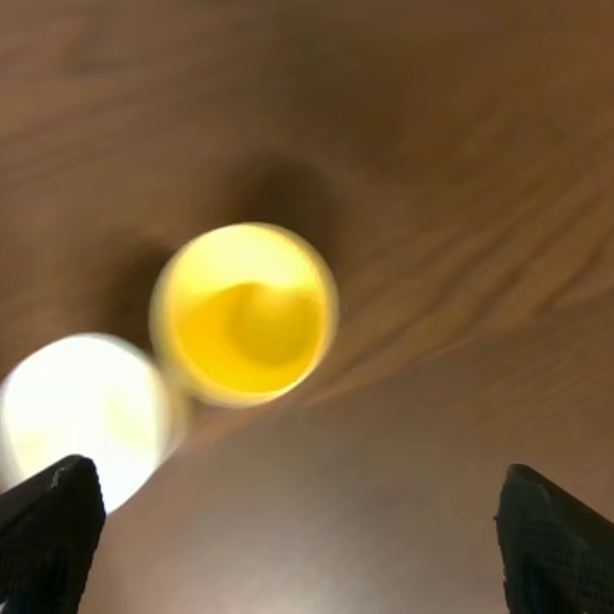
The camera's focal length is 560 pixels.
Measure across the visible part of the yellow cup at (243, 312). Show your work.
Actual span ≈ 8.0 cm
Edges: (179, 377), (310, 246)
Apparent span = √((310 - 179)² + (377 - 246)²) = 185 px
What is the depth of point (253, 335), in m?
0.311
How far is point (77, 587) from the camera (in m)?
0.090
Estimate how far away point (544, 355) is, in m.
0.297
